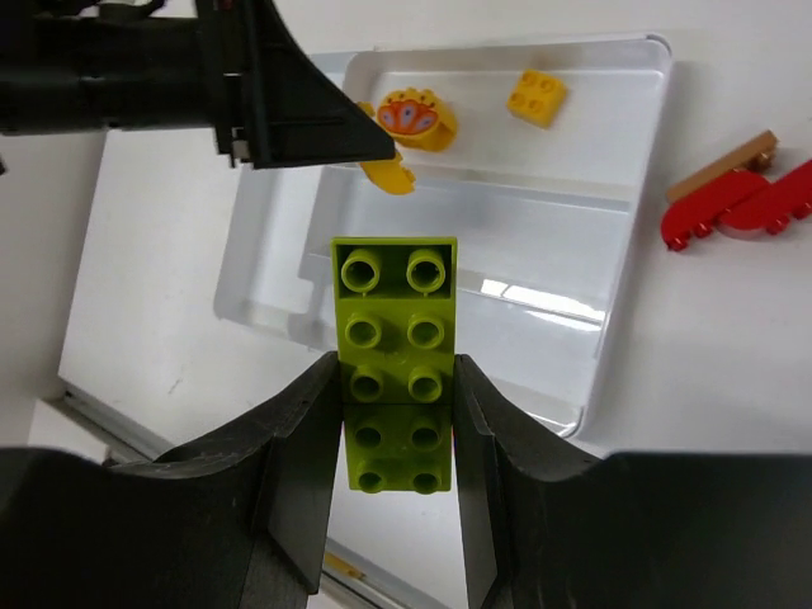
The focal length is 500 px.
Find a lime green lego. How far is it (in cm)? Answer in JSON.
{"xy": [396, 284], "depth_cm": 13.0}
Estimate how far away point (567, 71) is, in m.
0.370
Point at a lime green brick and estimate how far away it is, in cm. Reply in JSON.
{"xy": [399, 443], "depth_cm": 14.2}
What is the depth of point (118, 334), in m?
0.642
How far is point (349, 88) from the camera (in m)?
0.442
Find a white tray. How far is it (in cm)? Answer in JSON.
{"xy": [539, 203], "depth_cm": 37.3}
